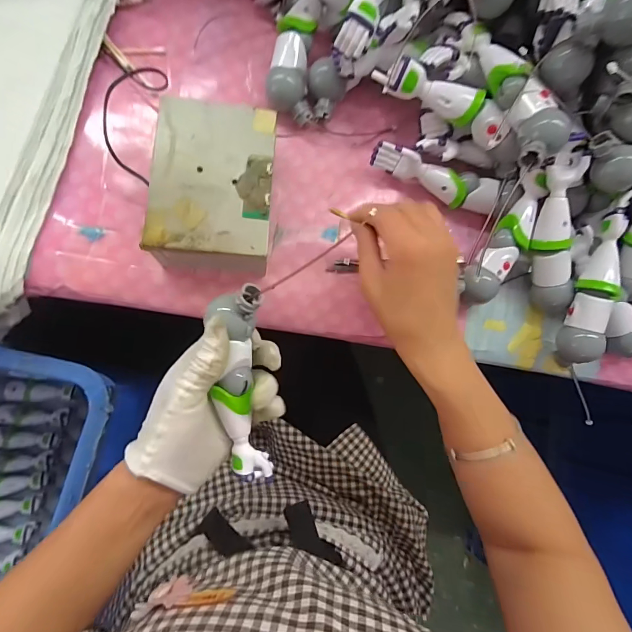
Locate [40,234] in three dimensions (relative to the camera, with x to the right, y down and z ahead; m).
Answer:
(-0.233, -0.069, 0.323)

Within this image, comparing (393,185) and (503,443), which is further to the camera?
(393,185)

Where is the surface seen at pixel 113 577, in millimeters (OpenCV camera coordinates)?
(-144, 186, 272)

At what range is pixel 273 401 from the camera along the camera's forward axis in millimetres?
276

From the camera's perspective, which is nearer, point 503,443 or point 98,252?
point 503,443

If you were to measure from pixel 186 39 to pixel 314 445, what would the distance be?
0.443 metres

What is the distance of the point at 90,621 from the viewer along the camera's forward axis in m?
0.270

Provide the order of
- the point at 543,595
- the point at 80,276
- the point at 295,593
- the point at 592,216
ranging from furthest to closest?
the point at 592,216, the point at 80,276, the point at 543,595, the point at 295,593

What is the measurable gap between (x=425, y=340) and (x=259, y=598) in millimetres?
199

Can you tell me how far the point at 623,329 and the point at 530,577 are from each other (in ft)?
0.769

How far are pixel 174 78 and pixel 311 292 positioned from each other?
24.0cm

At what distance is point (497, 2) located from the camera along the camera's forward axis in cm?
30.4

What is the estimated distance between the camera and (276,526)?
0.380m

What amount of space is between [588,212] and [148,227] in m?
0.396

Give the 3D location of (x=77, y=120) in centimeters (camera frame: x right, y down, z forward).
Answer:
(-20.9, -17.2, 33.6)

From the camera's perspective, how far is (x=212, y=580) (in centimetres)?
27.4

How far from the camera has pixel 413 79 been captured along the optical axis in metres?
0.319

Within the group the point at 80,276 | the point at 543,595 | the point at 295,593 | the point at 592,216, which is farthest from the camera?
the point at 592,216

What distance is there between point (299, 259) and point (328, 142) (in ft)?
0.400

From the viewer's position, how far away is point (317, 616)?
0.219 meters

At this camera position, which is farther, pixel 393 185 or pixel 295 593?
pixel 393 185

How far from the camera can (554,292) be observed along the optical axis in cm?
35.7

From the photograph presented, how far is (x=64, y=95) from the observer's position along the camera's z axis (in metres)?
0.331
